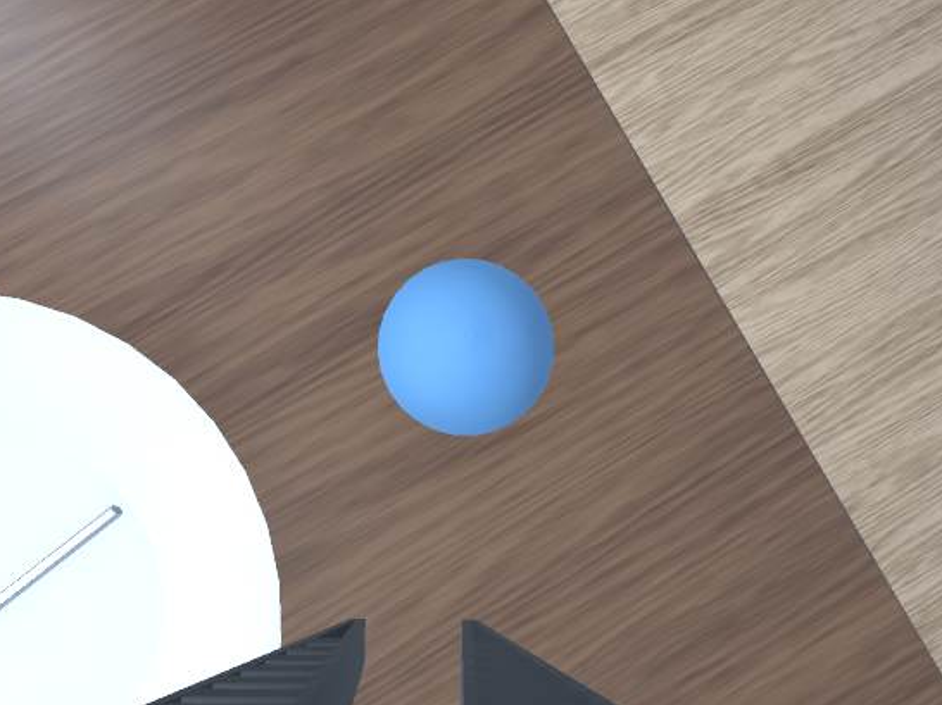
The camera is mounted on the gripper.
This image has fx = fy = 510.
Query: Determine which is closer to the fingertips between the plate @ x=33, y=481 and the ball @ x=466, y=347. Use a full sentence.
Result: Considering the plate @ x=33, y=481 and the ball @ x=466, y=347, the one nearest the gripper tips turns out to be the ball.
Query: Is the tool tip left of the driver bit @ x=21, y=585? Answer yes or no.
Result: no
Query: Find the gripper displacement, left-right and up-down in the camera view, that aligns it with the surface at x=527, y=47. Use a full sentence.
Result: To line the gripper up with the surface at x=527, y=47, it should move 3.1 centimeters to the right and 16.3 centimeters up.
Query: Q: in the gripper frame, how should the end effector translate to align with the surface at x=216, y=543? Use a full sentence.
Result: Before approaching the surface at x=216, y=543, the arm must first move 5.1 centimeters to the left and 2.2 centimeters up.
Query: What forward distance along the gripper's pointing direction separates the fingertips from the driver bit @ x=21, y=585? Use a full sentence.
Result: The driver bit @ x=21, y=585 lies ahead of the gripper tips, along the gripper axis, by 1.3 centimeters.
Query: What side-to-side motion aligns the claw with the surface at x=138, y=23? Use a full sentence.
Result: To line the gripper up with the surface at x=138, y=23, it needs to move 8.0 centimeters to the left.
